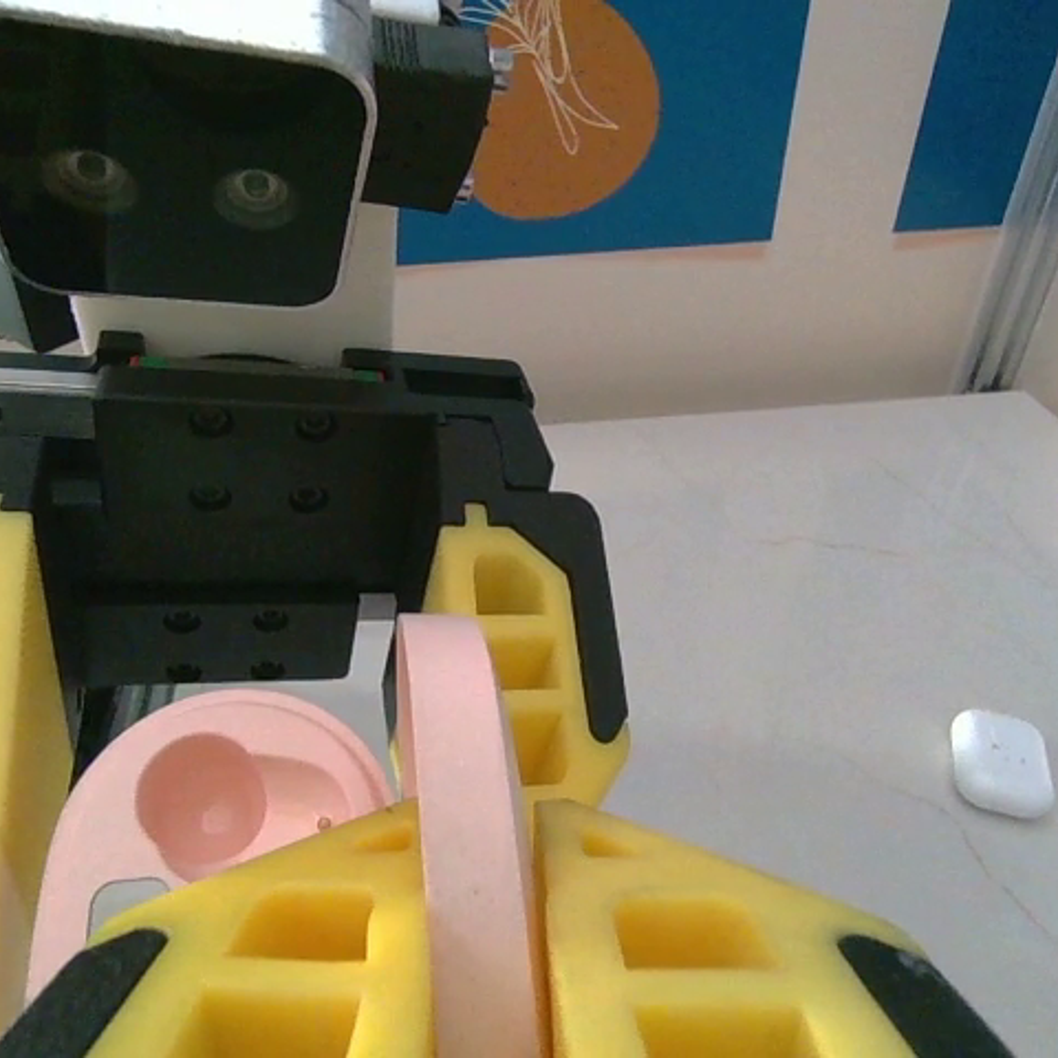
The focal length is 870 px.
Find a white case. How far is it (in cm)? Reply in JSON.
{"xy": [1003, 761], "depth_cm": 43.6}
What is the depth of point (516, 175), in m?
0.669
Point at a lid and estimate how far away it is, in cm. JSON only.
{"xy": [463, 772], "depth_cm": 7.2}
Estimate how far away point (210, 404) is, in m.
0.132
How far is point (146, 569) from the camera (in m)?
0.146
